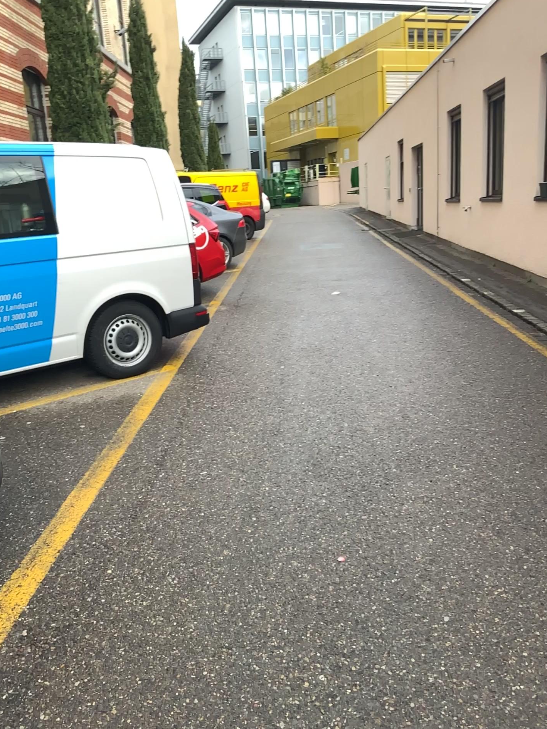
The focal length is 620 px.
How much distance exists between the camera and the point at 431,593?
92.2 inches

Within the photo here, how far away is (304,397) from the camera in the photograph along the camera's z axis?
4.53 meters

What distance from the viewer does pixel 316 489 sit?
3.18 m

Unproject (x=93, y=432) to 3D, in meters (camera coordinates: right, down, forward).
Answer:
(-1.18, 0.44, 4.04)

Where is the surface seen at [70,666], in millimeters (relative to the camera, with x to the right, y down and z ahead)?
(-674, 1004, 2054)

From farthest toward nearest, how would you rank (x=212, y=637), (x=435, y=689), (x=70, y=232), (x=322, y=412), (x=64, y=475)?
(x=70, y=232) > (x=322, y=412) > (x=64, y=475) > (x=212, y=637) > (x=435, y=689)

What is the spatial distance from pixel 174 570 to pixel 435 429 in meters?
2.01

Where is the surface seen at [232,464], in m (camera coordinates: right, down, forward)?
(-0.23, 0.57, 3.51)

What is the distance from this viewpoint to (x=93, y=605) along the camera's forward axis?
2342 millimetres

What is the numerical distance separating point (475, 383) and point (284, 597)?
289 cm

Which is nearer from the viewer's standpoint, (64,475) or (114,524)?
(114,524)

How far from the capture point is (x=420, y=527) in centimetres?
280

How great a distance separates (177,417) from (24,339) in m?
1.31

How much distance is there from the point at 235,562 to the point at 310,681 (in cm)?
71

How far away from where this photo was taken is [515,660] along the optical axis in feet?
6.59

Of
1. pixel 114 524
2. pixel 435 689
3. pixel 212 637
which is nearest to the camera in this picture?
pixel 435 689

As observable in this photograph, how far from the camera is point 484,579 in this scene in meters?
2.41

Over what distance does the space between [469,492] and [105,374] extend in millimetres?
3068

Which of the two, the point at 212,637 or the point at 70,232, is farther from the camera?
the point at 70,232

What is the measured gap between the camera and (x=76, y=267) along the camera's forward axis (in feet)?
15.4

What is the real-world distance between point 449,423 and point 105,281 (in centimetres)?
285

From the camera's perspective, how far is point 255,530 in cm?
282

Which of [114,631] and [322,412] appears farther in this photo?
[322,412]
